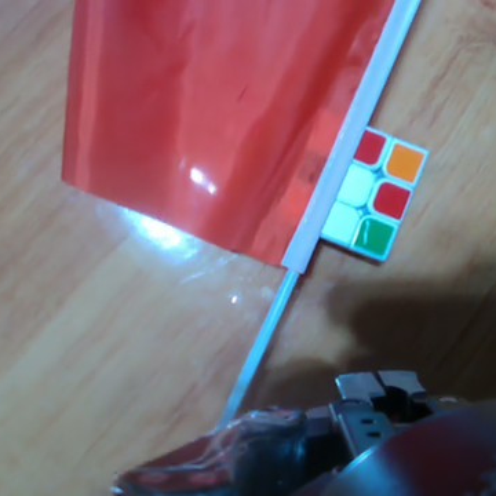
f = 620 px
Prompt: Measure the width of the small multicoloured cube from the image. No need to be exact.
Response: 31 millimetres

